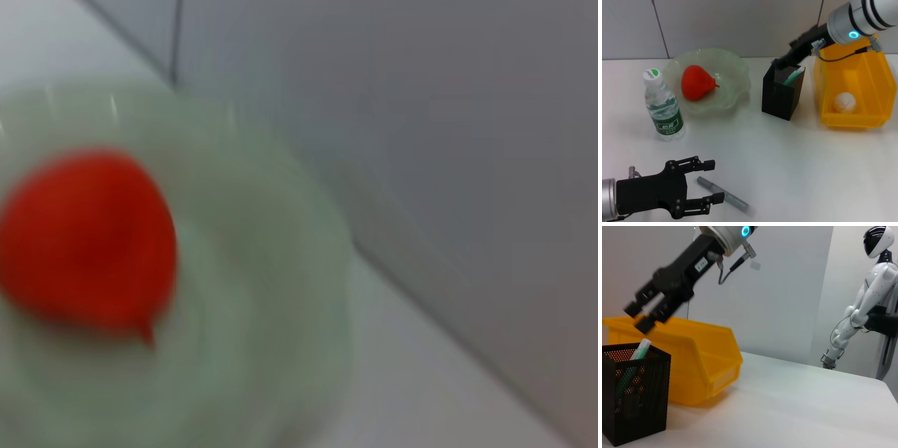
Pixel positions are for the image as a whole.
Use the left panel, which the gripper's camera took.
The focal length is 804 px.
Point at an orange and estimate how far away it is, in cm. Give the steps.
Position in the image: (86, 241)
Edges: (70, 327), (103, 150)
Span in pixels = √((103 - 70)² + (327 - 150)²) = 180 px
True span ≈ 8.1 cm
Distance from the camera = focal length × true span / span in pixels = 804 × 8.1 / 180 = 36.2 cm
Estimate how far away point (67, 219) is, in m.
0.349
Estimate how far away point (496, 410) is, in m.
0.392
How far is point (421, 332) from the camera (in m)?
0.414
